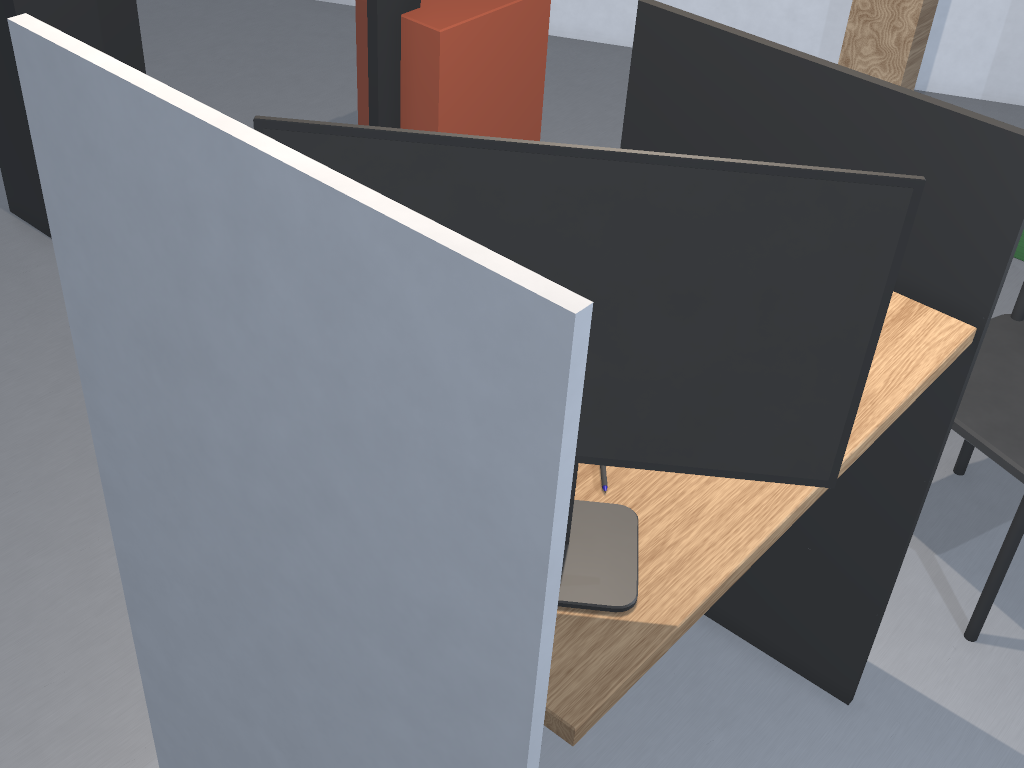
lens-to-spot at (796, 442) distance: 132 centimeters
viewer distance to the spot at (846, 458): 162 centimeters
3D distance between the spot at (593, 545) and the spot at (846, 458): 39 centimeters
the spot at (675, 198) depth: 115 centimeters
